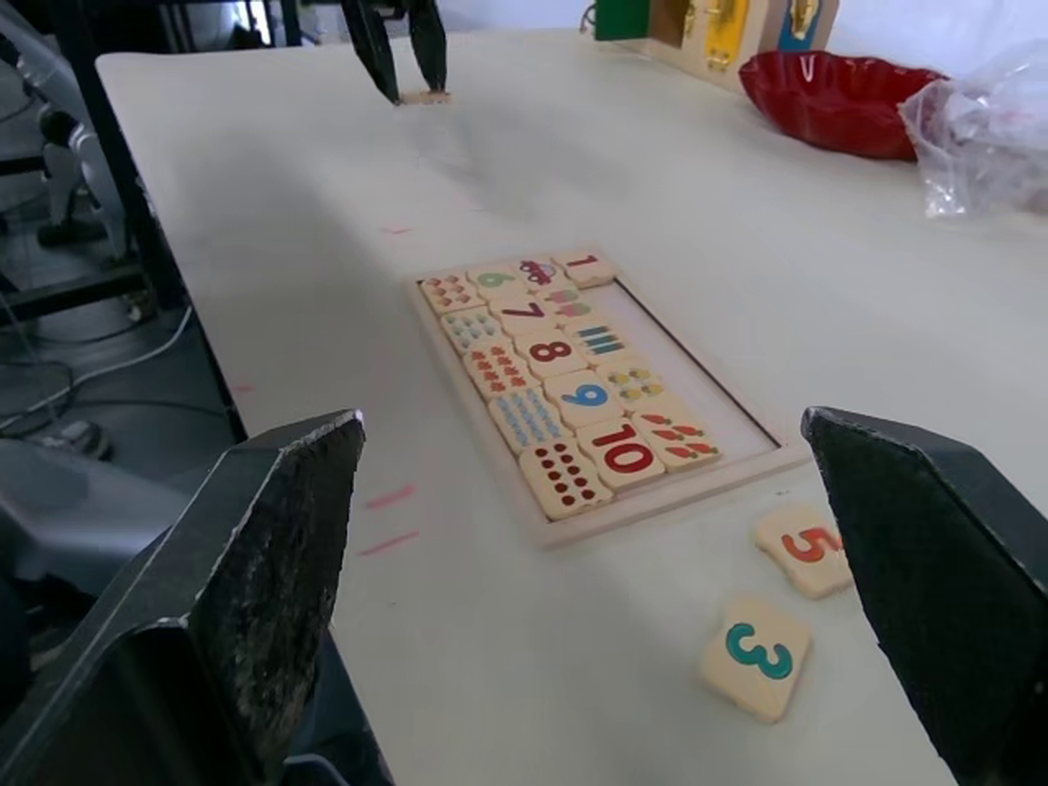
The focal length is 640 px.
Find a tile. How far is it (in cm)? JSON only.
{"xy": [758, 650], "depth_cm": 20.5}
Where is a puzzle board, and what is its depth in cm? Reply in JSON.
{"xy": [573, 380], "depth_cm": 30.3}
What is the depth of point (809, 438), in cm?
9.9
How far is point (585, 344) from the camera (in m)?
0.326
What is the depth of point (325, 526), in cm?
8.4
